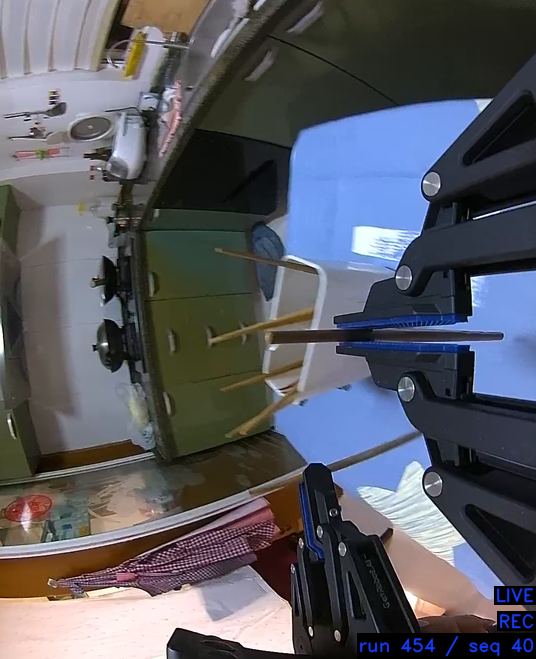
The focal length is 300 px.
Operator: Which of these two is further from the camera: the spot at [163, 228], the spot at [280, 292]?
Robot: The spot at [163, 228]
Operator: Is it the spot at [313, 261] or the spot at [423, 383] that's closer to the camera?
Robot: The spot at [423, 383]
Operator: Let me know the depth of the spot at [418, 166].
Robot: 29.8 centimetres
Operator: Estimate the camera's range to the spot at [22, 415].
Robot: 132.0 centimetres
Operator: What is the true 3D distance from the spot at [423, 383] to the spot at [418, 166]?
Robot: 34.3 centimetres
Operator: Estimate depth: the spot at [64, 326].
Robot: 170.5 centimetres
